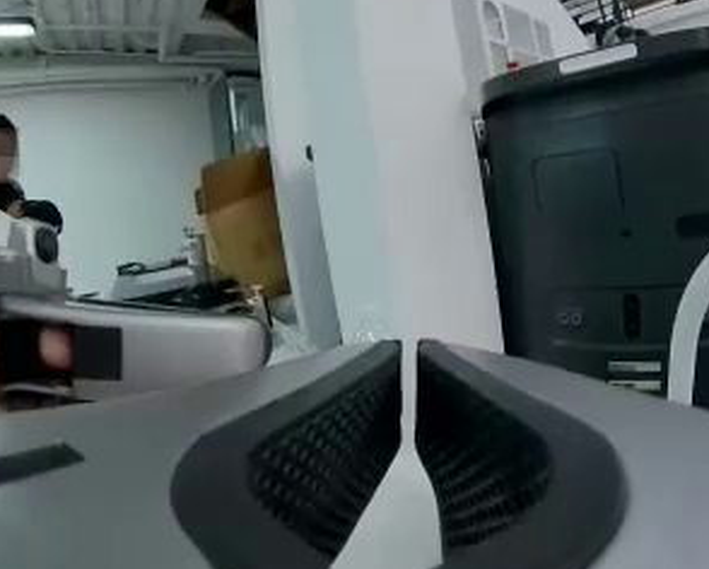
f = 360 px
whats closer to the camera pixel (208, 15) or pixel (235, 297)
The closer one is pixel (235, 297).
Could you estimate how far pixel (336, 194) is from the camera (millimeters)?
Roughly 615 millimetres.
How far into the scene is pixel (312, 271), counting from the camera (millimeters)?
Somewhere near 1532 millimetres.
